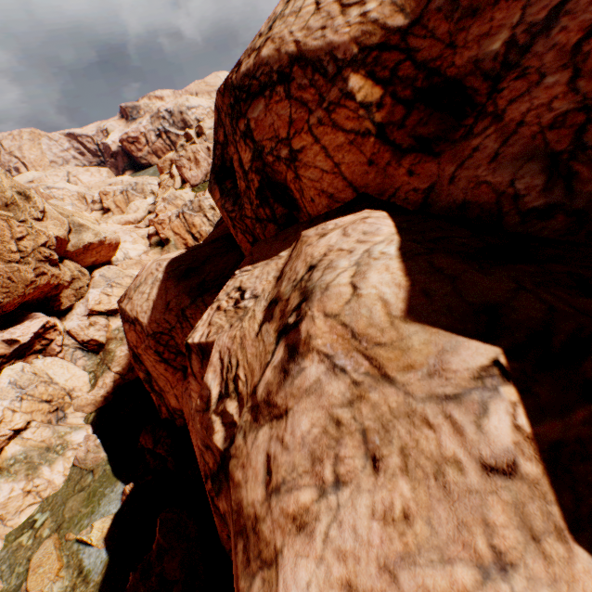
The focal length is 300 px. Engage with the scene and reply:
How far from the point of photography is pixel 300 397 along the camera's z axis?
5073 millimetres

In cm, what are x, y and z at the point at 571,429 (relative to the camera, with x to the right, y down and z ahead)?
(301, 146, 324)

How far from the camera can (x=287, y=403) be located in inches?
207

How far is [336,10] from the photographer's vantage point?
25.6 feet

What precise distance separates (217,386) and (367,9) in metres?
9.87

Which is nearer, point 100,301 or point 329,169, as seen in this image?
point 329,169

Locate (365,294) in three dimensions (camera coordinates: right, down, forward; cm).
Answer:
(126, -2, 539)

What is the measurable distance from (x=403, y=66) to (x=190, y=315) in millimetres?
13238

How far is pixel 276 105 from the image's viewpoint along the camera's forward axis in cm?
903

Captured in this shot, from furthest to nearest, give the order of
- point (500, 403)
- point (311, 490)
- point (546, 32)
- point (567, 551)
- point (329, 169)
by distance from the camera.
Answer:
1. point (329, 169)
2. point (546, 32)
3. point (311, 490)
4. point (500, 403)
5. point (567, 551)

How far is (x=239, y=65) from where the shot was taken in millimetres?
10069

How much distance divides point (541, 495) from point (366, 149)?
26.1 feet

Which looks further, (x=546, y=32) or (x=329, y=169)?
(x=329, y=169)

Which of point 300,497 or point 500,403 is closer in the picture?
point 500,403

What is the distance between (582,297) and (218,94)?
12.0m

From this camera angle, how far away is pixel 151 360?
58.9 ft

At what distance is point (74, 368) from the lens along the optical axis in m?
32.2

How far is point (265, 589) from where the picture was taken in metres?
3.99

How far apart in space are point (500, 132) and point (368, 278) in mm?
4435

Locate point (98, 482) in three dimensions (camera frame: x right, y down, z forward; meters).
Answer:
(-15.37, 14.53, 23.18)

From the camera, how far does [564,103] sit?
5.59 metres

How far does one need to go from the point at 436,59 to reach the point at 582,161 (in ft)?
12.9

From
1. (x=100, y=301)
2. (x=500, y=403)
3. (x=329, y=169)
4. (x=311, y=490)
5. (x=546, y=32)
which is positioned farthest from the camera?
(x=100, y=301)
